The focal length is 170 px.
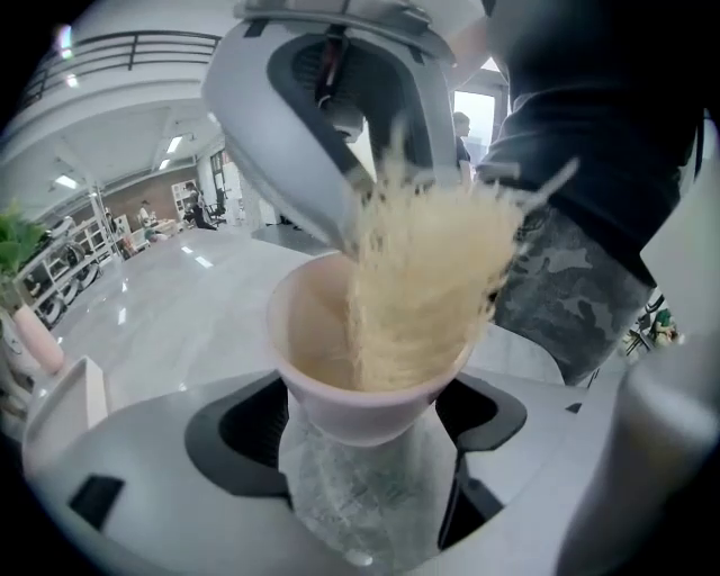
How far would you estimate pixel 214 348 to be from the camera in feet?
0.430

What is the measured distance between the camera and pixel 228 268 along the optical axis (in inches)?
10.27

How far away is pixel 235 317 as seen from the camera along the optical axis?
167 mm

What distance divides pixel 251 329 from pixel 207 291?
0.129 metres

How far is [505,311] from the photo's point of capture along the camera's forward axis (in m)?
0.203

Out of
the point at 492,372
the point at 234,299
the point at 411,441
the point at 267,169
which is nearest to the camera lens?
the point at 267,169

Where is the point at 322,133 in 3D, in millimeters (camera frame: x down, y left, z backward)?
(-46, 12, -40)

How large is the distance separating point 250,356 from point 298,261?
0.185 metres

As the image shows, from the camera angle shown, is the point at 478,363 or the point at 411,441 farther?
the point at 478,363

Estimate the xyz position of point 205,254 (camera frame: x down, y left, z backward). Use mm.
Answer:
(-74, 365, -312)

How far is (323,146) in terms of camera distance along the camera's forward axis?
41 millimetres

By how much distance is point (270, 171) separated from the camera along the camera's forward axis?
0.039m

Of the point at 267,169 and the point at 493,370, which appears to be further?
the point at 493,370

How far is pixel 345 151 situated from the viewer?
0.144 feet

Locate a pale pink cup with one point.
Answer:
(327, 361)

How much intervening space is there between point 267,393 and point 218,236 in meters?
0.579

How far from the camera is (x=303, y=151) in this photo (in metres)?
0.040

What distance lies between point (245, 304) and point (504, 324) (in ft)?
1.136
